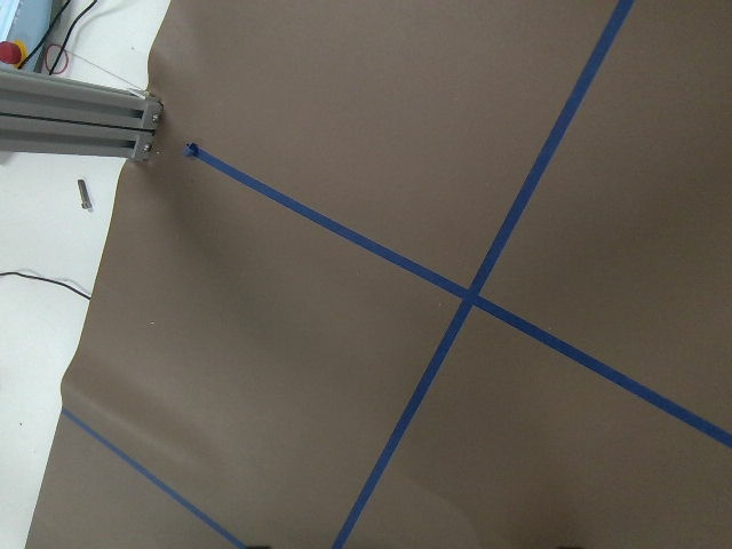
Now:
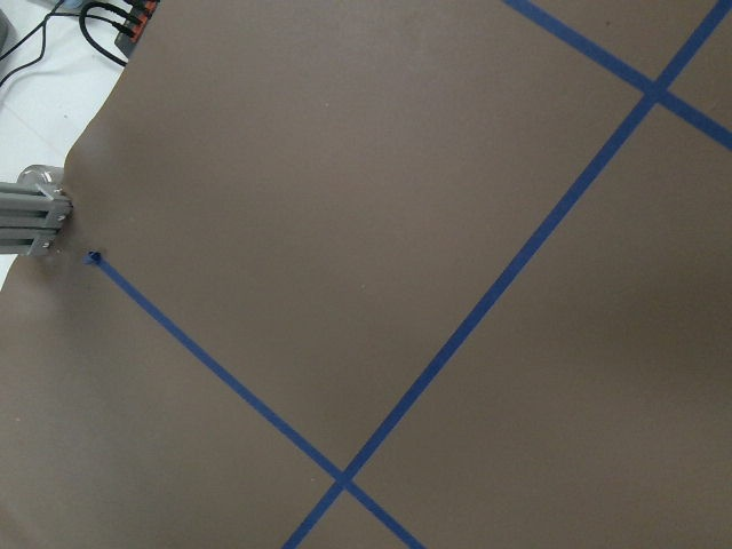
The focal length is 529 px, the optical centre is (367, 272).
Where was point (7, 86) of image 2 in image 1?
[74, 36]
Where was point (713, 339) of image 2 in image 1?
out of view
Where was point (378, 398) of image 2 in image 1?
[488, 203]
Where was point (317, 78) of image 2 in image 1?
out of view
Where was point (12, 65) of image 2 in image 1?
[73, 15]
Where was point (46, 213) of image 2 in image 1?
[141, 113]
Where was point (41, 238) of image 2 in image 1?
[141, 140]
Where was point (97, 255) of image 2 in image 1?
[194, 146]
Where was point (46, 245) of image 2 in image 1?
[146, 148]
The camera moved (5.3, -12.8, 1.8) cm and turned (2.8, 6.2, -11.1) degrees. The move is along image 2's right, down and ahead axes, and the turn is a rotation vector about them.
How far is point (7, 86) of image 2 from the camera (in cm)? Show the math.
In image 1: (74, 36)
Lens distortion: small
With the camera's turn undone = (74, 36) rotated by (-2.8, -6.2, 11.1) degrees = (55, -7)
Shift in y = -7 − 86 = -93 px
Pixels from centre = -7 − 272 = -279 px
Depth = (focal length × move down − pixels from centre × move ahead) / shift = (529 × (-12.8) − (-279) × 1.8) / (-93) = (-6771.2 − (-502.2)) / (-93) = -6269 / (-93) = 67.4 cm
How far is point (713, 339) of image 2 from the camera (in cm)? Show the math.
In image 1: out of view, so can't triangulate
Estimated depth ≈ 37.6 cm
